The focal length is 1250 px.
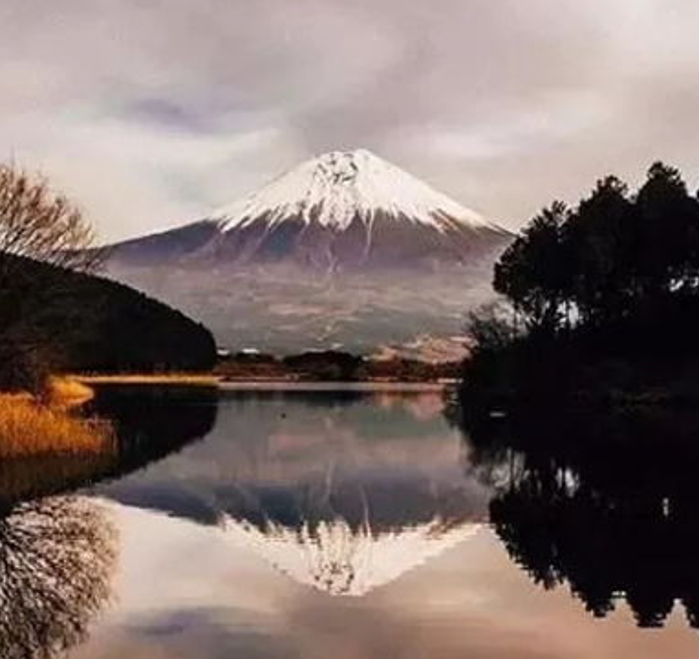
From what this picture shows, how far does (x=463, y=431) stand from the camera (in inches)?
1897

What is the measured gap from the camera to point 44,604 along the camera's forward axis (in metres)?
13.0

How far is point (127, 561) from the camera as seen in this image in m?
16.2

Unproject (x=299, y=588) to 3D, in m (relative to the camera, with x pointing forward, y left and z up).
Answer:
(14.66, 0.59, -3.03)

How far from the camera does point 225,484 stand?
26.9 m

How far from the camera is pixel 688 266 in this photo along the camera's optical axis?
63607 mm

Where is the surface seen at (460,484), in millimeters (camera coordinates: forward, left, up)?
(27786, -2452, -3426)

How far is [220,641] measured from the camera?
457 inches

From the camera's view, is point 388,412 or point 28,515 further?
point 388,412

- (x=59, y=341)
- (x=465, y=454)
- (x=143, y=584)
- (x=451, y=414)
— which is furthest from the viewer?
(x=451, y=414)

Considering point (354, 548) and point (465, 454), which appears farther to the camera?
point (465, 454)

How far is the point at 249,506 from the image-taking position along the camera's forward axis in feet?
76.7

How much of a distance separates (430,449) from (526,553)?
20817 millimetres

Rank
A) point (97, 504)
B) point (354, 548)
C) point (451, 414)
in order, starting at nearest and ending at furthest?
point (354, 548), point (97, 504), point (451, 414)

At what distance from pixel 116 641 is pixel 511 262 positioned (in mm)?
68786

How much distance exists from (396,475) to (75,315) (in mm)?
19066

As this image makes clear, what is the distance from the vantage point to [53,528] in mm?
18188

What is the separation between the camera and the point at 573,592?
1436 centimetres

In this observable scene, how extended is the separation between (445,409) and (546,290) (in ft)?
31.4

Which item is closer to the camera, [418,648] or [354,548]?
[418,648]

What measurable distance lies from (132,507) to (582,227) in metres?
51.0

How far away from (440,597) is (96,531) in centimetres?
631

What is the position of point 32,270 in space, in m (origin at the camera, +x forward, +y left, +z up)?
(42.44, 10.76, 2.01)
